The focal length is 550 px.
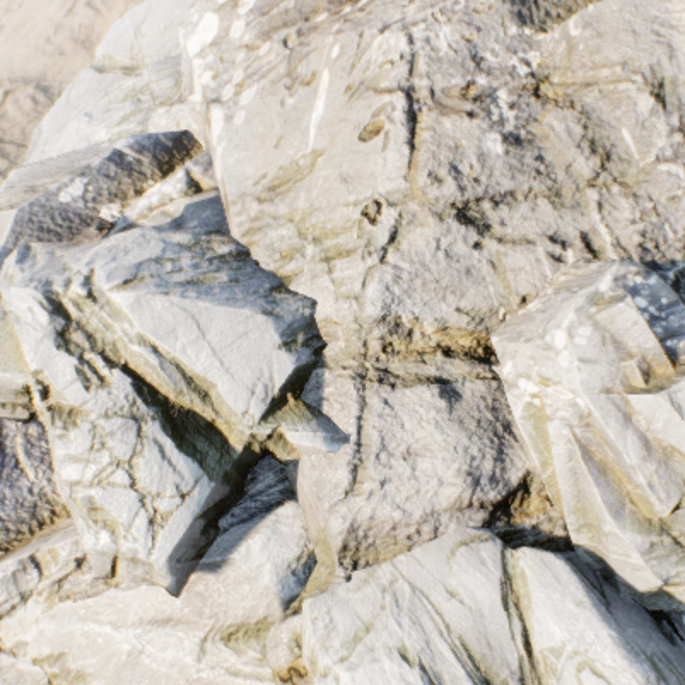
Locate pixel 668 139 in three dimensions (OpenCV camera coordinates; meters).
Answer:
(4.91, -3.03, 8.38)

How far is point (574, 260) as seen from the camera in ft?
27.1

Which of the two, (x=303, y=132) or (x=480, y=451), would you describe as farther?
(x=303, y=132)

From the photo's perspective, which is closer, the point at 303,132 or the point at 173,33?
the point at 303,132

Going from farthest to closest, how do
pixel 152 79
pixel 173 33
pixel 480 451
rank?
pixel 173 33 > pixel 152 79 > pixel 480 451

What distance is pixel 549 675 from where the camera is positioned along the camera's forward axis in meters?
6.43

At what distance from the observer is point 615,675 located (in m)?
6.04

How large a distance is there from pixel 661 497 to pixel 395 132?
21.6ft

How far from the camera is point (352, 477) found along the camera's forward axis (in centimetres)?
775

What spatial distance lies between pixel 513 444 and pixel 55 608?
748 centimetres

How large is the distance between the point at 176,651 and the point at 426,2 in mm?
11365

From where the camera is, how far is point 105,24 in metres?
32.7

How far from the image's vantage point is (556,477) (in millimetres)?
7385

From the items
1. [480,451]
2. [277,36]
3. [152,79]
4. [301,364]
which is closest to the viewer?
[480,451]

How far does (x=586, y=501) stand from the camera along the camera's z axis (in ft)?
22.8

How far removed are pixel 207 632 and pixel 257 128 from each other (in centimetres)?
873

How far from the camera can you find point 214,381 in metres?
8.21

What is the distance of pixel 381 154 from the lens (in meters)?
9.05

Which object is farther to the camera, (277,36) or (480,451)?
(277,36)

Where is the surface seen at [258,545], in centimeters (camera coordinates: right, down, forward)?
(-127, 311, 817)

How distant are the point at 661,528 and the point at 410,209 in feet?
18.5

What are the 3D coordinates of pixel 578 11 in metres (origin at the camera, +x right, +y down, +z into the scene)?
(3.93, -5.48, 9.40)

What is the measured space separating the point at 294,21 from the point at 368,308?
656 centimetres
